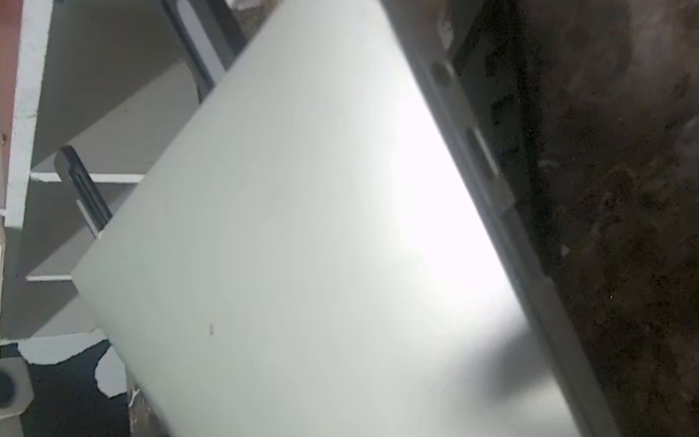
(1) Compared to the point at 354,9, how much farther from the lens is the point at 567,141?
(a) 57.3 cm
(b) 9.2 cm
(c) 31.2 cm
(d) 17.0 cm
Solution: b
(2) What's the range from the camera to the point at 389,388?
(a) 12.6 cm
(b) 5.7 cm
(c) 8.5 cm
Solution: a
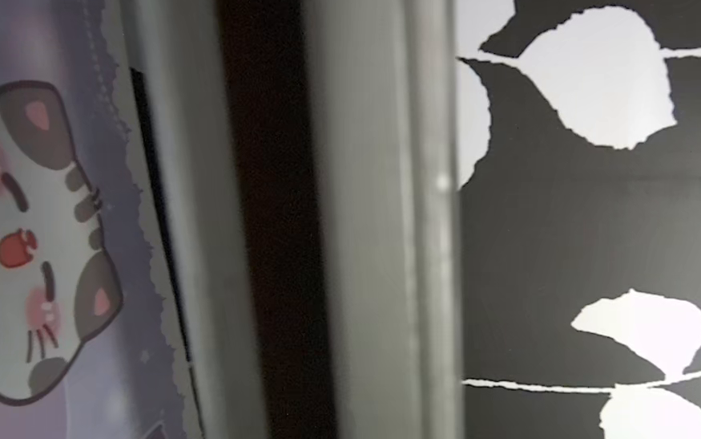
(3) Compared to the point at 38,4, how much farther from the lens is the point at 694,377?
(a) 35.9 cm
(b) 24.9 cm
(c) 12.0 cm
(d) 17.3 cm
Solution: c
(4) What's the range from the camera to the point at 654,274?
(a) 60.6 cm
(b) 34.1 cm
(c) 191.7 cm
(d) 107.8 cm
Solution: b
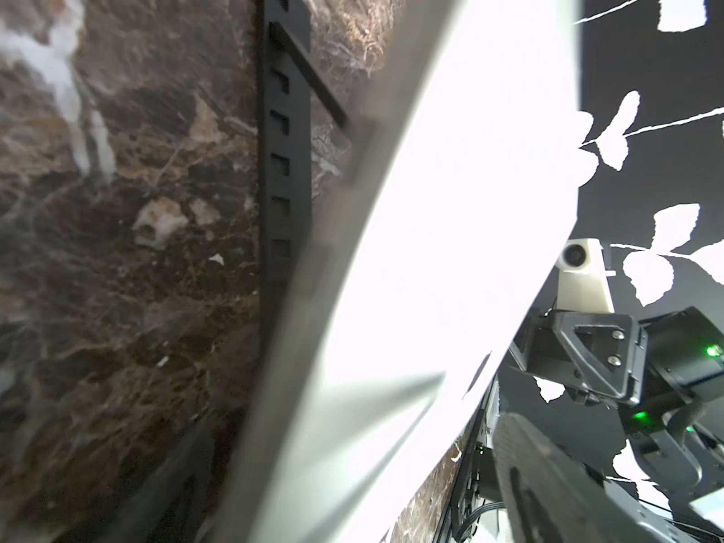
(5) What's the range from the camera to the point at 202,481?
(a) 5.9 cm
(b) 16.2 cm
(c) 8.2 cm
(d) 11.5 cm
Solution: c
